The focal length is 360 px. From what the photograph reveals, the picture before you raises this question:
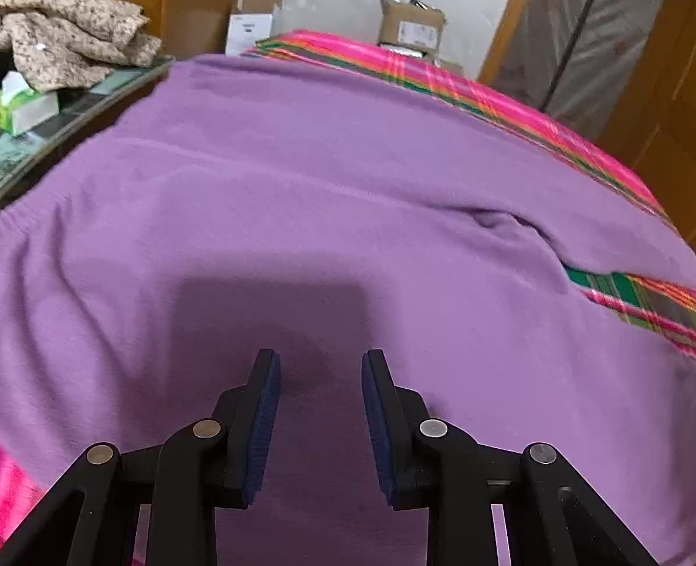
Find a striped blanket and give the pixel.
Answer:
(666, 314)

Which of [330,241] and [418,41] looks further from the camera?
[418,41]

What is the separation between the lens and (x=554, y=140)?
1.517 ft

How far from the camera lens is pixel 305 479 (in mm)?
109

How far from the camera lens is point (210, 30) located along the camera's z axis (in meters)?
0.906

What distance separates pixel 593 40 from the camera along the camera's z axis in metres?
1.117

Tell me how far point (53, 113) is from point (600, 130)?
85.71 inches

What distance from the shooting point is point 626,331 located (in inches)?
7.51

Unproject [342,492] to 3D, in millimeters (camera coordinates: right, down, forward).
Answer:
(-1, 71, 108)

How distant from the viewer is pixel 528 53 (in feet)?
4.121

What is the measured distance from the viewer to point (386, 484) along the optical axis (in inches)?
2.89

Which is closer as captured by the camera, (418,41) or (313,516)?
(313,516)

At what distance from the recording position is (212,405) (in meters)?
0.115

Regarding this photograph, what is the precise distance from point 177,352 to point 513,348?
151 mm

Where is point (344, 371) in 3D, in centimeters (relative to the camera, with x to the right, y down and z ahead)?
(-0.1, 3.4, 13.7)

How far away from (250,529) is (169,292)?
0.310 ft

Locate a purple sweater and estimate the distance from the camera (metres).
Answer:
(267, 190), 0.181 metres

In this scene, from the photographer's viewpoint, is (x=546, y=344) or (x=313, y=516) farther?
(x=546, y=344)

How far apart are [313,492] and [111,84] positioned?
727 mm
